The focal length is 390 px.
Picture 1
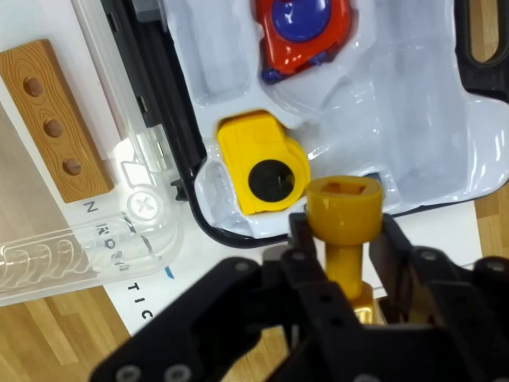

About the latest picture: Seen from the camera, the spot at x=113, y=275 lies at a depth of 31.6 cm.
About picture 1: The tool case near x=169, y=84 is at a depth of 24.9 cm.
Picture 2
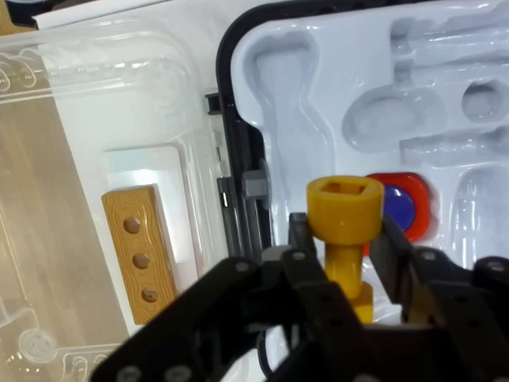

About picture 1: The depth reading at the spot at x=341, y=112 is 27.2 cm.
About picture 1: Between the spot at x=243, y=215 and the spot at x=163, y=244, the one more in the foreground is the spot at x=243, y=215.
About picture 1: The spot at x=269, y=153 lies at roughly 24.9 cm from the camera.
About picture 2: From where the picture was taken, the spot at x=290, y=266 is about 12.1 cm away.
